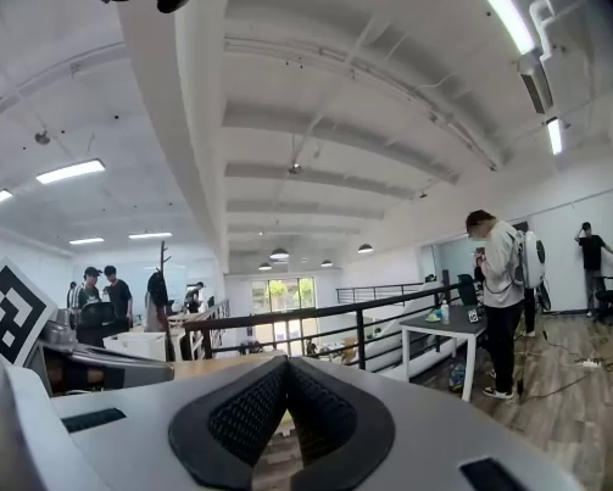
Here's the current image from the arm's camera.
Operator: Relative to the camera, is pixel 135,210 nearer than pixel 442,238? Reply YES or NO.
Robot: YES
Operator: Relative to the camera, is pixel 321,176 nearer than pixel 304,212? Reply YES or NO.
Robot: YES
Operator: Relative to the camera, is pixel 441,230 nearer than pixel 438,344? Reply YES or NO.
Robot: NO
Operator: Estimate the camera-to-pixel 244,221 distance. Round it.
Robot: Around 5.2 metres
